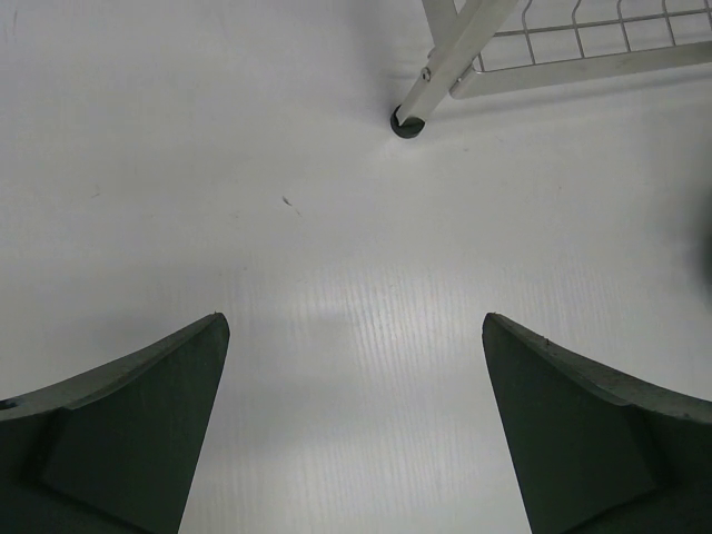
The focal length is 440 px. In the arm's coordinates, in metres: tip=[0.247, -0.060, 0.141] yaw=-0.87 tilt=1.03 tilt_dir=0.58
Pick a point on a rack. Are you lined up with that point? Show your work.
Rack: pixel (636, 32)
Going straight down, the gripper lands at: (317, 327)
Error right in the image ≈ 0.258 m
Error up in the image ≈ 0.236 m
Image right, in the arm's axes = (cos(yaw), sin(yaw)) = (cos(-0.87), sin(-0.87)) = (0.645, -0.764)
Image up, in the arm's axes = (-sin(yaw), cos(yaw)) = (0.764, 0.645)
Move = error right × image right + error up × image up = 0.258 × (0.645, -0.764) + 0.236 × (0.764, 0.645) = (0.347, -0.045) m
Target = tip + move = (0.247, -0.060) + (0.347, -0.045) = (0.594, -0.105) m
Distance to move = √(0.347² + (-0.045)²) = 0.350 m
Lined up (within 0.02 m)? 0.350 ≥ 0.02, so no
